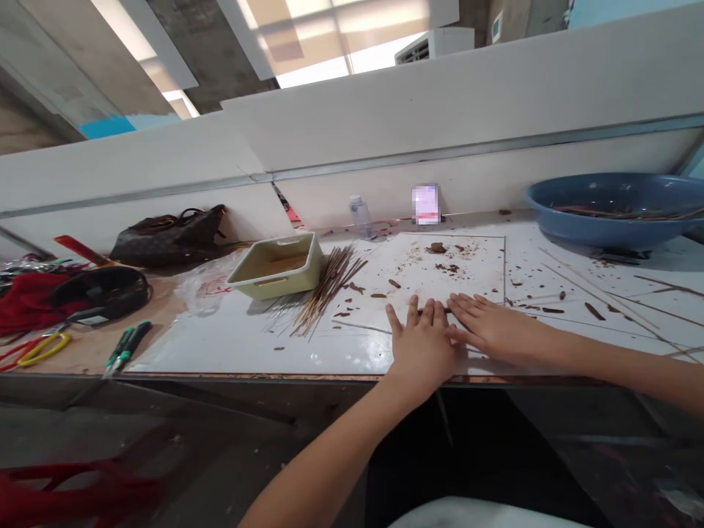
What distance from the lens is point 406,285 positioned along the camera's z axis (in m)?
0.501

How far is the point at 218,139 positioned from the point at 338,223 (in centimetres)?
47.5

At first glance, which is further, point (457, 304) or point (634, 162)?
point (634, 162)

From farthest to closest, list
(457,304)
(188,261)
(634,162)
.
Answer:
(188,261), (634,162), (457,304)

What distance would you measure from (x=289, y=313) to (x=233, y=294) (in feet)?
0.782

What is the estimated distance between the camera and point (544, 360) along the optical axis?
22.9cm

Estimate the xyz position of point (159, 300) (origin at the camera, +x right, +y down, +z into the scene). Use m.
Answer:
(-0.571, 0.148, 0.813)

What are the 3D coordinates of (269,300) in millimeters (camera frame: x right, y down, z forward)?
(-199, 120, 618)

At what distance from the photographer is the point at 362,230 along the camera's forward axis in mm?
777

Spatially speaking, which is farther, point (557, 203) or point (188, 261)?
point (188, 261)

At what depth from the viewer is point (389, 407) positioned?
248 mm

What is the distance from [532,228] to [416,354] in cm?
62.2

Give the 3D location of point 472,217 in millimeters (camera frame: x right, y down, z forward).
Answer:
(433, -226, 752)

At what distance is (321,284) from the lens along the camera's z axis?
0.602 m

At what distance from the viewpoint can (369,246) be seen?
73.4cm

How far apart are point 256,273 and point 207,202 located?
0.524 meters

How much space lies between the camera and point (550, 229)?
1.703ft

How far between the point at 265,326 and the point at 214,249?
0.622 m

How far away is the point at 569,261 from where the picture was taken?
442 millimetres

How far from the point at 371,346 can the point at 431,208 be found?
23.34 inches

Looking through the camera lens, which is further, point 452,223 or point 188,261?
point 188,261

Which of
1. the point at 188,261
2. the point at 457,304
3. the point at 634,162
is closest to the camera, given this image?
the point at 457,304

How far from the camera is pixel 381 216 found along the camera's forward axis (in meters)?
0.843
